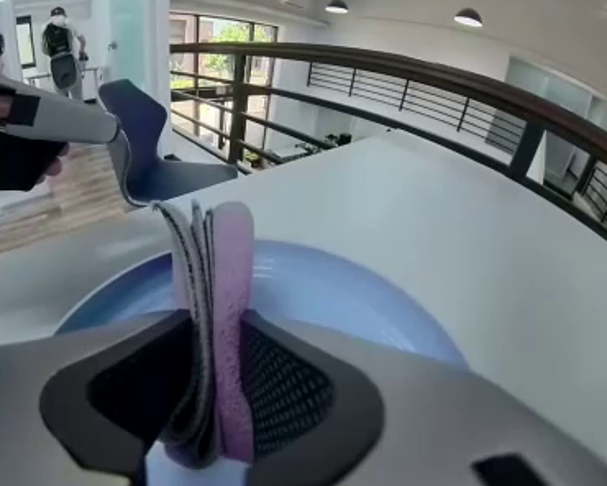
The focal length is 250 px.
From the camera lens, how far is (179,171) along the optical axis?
953 mm

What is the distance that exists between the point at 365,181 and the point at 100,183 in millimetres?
1889

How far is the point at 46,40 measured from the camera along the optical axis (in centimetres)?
111.6

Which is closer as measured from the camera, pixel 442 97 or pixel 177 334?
pixel 177 334

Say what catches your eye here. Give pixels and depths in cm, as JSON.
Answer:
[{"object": "plate", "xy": [368, 293], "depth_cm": 19.8}, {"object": "cloth", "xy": [217, 260], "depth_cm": 11.2}]

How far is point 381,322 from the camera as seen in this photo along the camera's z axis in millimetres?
187

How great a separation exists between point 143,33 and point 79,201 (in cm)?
133.0

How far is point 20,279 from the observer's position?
0.414ft

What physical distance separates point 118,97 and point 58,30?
2637 millimetres

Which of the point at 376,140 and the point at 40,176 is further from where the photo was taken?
the point at 376,140

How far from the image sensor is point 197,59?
14.564 feet

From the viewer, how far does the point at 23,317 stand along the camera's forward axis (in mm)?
112

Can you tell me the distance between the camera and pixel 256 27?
191.39 inches

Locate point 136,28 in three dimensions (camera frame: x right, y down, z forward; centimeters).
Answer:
(-113.0, -157.9, 110.6)

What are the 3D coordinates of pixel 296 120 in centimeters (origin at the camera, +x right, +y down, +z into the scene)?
(-7.1, -371.6, 716.4)

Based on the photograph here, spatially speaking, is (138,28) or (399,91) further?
(399,91)

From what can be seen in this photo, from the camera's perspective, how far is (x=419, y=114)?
5.73 metres

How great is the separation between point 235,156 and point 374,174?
1289 mm
